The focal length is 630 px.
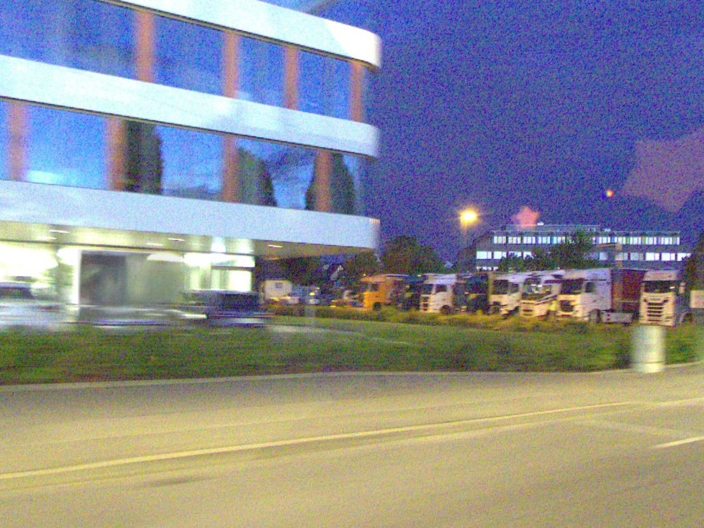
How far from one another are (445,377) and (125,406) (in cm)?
703

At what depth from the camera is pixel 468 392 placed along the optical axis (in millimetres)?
11360

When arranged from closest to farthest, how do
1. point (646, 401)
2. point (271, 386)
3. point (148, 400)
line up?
point (148, 400) → point (271, 386) → point (646, 401)

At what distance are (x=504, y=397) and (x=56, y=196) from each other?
1418cm

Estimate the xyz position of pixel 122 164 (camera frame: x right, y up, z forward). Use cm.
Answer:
(-743, 310, 1971)

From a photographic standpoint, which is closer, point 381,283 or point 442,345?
point 442,345

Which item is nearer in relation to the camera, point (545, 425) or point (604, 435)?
point (604, 435)

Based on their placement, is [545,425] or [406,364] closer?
[545,425]

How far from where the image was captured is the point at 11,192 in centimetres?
1748

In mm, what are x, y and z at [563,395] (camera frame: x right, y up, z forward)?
(3663, -2248, 11486)

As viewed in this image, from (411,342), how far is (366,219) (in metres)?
11.4

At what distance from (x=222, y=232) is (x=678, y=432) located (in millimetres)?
15690

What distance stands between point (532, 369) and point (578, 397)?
3.43 metres

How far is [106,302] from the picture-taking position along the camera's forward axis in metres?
13.5

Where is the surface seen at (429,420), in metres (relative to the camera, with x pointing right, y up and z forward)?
(1.03, -2.06, 8.65)

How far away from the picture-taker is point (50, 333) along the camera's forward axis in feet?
32.4

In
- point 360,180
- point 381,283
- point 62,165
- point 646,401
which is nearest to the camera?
point 646,401

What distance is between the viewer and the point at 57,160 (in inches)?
739

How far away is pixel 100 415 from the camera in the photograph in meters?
7.86

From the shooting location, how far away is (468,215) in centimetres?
3505

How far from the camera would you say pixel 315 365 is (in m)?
12.9

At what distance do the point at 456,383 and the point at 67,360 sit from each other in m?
7.29

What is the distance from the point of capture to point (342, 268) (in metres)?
74.3
